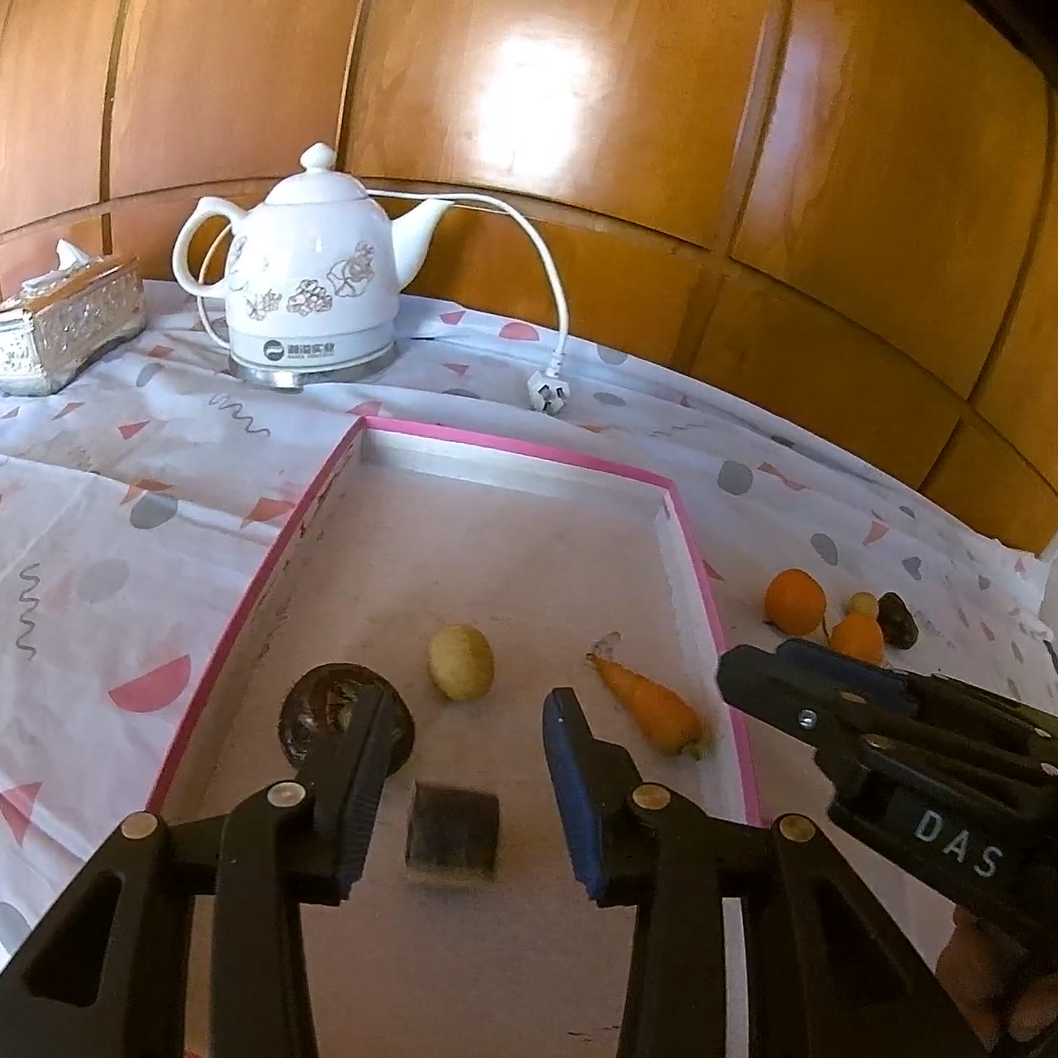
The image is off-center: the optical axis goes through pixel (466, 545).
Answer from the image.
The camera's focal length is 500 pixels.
Give me the signed offset of the white electric kettle from the camera along each of the axes x right, y down, z forward, in centimetres.
Answer:
(-11.2, -20.2, 30.6)
Assuming the axes x right, y down, z forward, what is the location of the cut brown chunk in centimetres relative to the camera?
Answer:
(-0.3, 7.6, 12.9)
in camera coordinates (x right, y down, z forward), what is the position of the carrot? use centimetres.
Answer:
(7.1, 5.3, 17.8)
How is the loose plug positioned relative to the camera? Give its x, y, z in centimetres, where the axes are x right, y down, z forward.
Answer:
(6.5, -13.7, 37.1)
